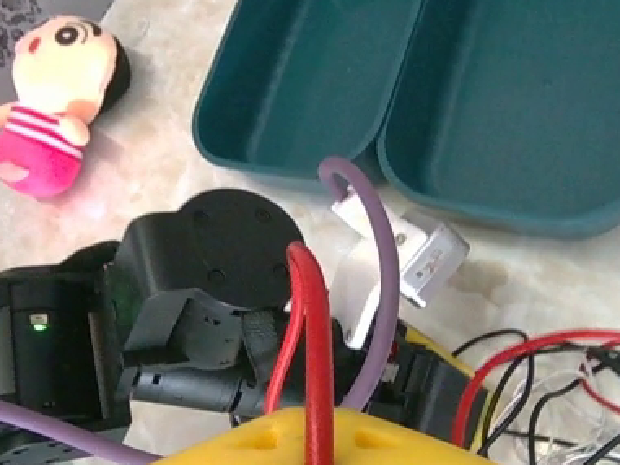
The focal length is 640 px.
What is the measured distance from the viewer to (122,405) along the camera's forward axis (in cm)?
28.0

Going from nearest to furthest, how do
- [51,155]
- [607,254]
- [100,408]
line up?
[100,408] → [607,254] → [51,155]

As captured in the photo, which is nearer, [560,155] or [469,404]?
[469,404]

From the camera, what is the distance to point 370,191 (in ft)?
0.84

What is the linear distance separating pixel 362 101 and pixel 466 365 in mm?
218

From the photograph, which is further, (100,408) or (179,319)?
(100,408)

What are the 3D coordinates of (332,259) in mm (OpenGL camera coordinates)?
(16, -19, -471)

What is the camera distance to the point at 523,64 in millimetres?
453

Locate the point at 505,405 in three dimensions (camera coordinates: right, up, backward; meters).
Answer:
(0.116, -0.103, -0.388)

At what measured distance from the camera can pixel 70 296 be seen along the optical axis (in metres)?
0.28

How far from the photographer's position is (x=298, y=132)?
1.713 feet

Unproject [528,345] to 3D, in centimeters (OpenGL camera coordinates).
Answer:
(13.0, -6.7, -38.6)

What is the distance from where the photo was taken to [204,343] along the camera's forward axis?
263mm

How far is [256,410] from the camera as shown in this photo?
321 mm

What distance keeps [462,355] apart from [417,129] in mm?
155

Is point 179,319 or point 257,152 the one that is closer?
point 179,319

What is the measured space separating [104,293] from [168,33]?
1.407 feet

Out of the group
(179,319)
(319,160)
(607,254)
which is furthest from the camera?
(319,160)

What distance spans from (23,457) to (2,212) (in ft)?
1.50

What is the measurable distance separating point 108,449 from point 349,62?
0.37 metres

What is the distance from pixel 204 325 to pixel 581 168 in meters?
0.28

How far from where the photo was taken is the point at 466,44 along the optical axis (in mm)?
477

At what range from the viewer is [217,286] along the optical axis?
0.24 m
